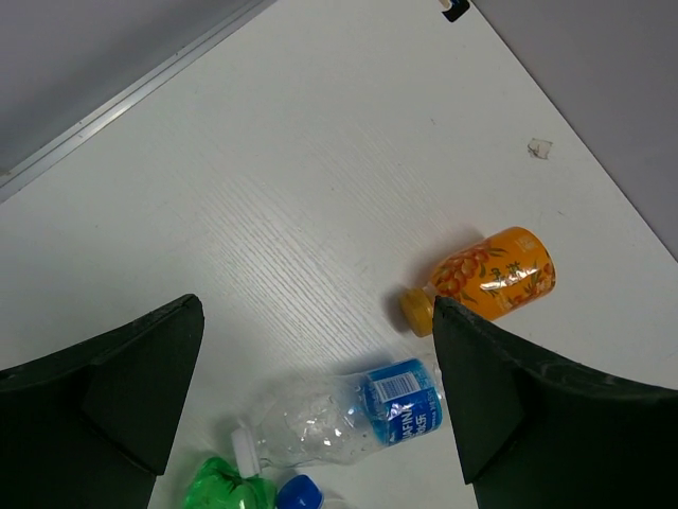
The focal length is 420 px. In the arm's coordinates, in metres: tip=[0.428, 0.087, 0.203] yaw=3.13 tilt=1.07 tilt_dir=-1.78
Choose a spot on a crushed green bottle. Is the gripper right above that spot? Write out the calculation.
Crushed green bottle: pixel (217, 488)
Going straight down, the gripper lands at: (247, 314)
Error right in the image: about -0.021 m
Error up in the image: about -0.112 m
Image right, in the arm's axes = (cos(yaw), sin(yaw)) = (cos(3.13), sin(3.13)) = (-1.000, 0.012)
Image up, in the arm's axes = (-sin(yaw), cos(yaw)) = (-0.012, -1.000)
Move = error right * image right + error up * image up = -0.021 * (-1.000, 0.012) + (-0.112) * (-0.012, -1.000) = (0.022, 0.112) m
Goal = tip + move = (0.428, 0.087) + (0.022, 0.112) = (0.450, 0.199) m
Length of the move = sqrt(0.022^2 + 0.112^2) = 0.114 m
Lined up (within 0.02 m)? 0.114 >= 0.02, so no
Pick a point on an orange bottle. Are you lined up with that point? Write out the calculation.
Orange bottle: pixel (504, 270)
Going straight down, the gripper lands at: (247, 314)
Error right in the image: about 0.185 m
Error up in the image: about 0.032 m
Image right, in the arm's axes = (cos(yaw), sin(yaw)) = (cos(3.13), sin(3.13)) = (-1.000, 0.012)
Image up, in the arm's axes = (-sin(yaw), cos(yaw)) = (-0.012, -1.000)
Move = error right * image right + error up * image up = 0.185 * (-1.000, 0.012) + 0.032 * (-0.012, -1.000) = (-0.185, -0.030) m
Goal = tip + move = (0.428, 0.087) + (-0.185, -0.030) = (0.243, 0.057) m
Length of the move = sqrt((-0.185)^2 + (-0.030)^2) = 0.187 m
Lined up (within 0.02 m)? 0.187 >= 0.02, so no
